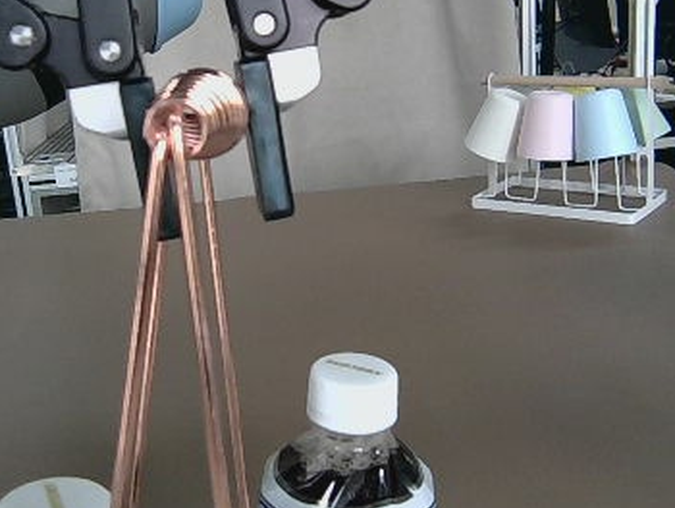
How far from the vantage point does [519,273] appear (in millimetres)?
1003

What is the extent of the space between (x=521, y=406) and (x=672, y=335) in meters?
0.194

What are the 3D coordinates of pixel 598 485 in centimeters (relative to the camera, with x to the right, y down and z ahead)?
(17.2, 15.2, 60.8)

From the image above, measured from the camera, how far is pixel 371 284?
1.001m

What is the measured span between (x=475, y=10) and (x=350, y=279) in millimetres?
1090

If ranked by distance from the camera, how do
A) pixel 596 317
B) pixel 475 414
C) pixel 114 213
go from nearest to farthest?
1. pixel 475 414
2. pixel 596 317
3. pixel 114 213

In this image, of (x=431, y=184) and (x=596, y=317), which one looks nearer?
(x=596, y=317)

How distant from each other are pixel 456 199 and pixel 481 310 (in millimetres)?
425

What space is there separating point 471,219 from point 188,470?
0.661 meters

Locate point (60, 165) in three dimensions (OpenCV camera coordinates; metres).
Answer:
(-0.651, -0.209, 2.056)

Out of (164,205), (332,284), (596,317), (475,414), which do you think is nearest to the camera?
(164,205)

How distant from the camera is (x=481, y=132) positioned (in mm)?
1215

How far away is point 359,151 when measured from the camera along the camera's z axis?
6.587ft

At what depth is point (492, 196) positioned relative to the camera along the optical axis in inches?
50.69

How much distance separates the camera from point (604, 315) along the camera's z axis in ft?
2.875

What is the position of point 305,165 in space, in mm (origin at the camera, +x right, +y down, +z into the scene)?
(-72, -201, 2007)

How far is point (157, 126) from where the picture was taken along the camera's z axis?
0.561 ft

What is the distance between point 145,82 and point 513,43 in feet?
6.054

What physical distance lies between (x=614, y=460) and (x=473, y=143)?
0.656 meters

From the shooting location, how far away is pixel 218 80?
19.1 cm

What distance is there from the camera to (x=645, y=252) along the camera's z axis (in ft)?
3.426

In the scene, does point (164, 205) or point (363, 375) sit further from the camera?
point (363, 375)

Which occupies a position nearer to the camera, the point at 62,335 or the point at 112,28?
the point at 112,28
